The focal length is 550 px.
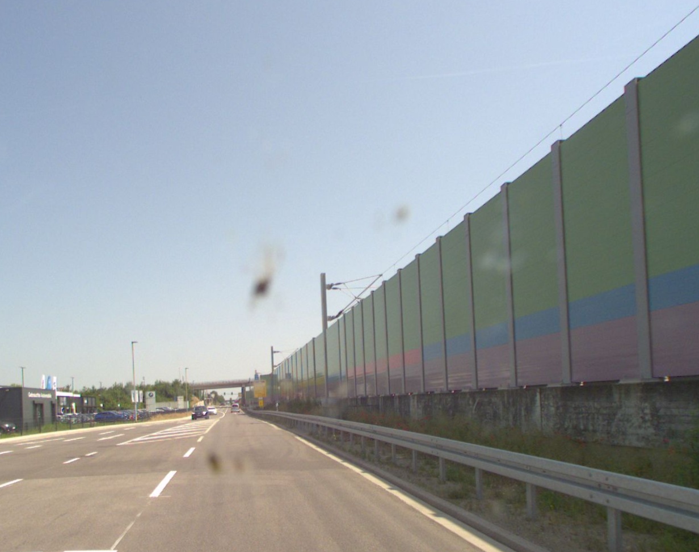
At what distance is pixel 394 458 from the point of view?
12.7 m

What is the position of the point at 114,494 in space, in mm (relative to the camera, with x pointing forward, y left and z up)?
(7561, 3605, -3276)

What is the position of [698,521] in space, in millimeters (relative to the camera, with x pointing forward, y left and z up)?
(4214, -2398, -1724)

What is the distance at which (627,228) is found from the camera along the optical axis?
34.0 feet

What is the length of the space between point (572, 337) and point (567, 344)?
0.54 feet

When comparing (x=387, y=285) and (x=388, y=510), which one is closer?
(x=388, y=510)

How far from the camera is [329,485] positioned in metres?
8.93

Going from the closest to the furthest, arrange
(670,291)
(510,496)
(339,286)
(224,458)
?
1. (510,496)
2. (670,291)
3. (224,458)
4. (339,286)

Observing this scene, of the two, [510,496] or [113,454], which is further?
[113,454]

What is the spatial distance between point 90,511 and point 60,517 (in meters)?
0.44

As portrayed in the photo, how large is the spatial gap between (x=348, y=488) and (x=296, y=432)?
15.5 meters

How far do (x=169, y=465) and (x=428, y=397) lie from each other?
8.95 metres

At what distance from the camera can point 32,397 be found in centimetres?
4571

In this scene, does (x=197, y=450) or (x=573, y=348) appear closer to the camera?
(x=573, y=348)

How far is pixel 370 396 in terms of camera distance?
24784mm

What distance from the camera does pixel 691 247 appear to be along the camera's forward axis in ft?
29.9

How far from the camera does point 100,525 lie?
5.66 meters

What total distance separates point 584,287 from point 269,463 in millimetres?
7081

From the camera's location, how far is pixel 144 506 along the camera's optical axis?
6784 millimetres

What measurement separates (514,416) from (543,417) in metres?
1.10

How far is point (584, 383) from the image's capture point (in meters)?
11.3

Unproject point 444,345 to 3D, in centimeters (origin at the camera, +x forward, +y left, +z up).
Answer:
(1736, -270, -210)

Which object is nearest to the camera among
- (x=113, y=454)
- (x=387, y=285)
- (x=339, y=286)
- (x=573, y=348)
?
(x=573, y=348)
